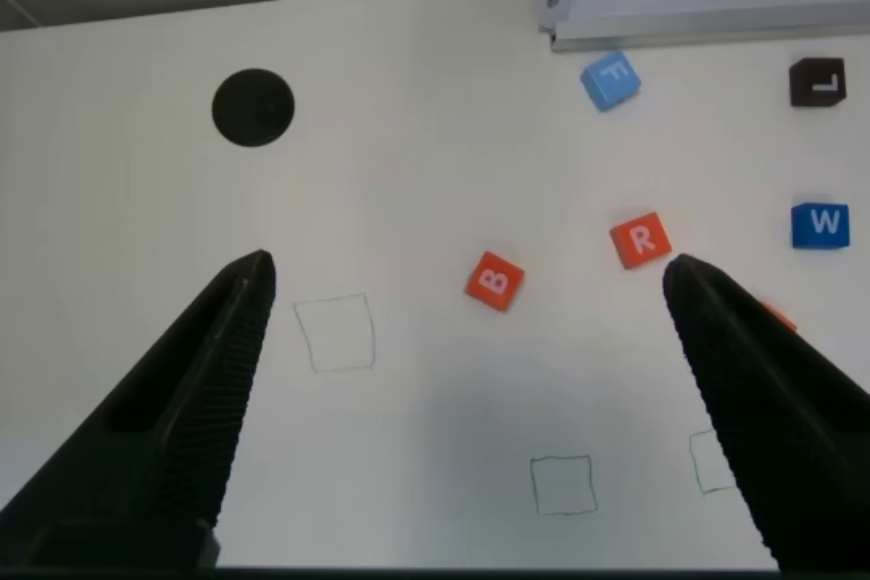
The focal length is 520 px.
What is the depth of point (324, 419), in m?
0.347
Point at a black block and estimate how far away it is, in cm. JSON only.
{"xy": [816, 73], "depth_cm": 36.2}
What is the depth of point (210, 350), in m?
0.089
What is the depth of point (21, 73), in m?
0.371
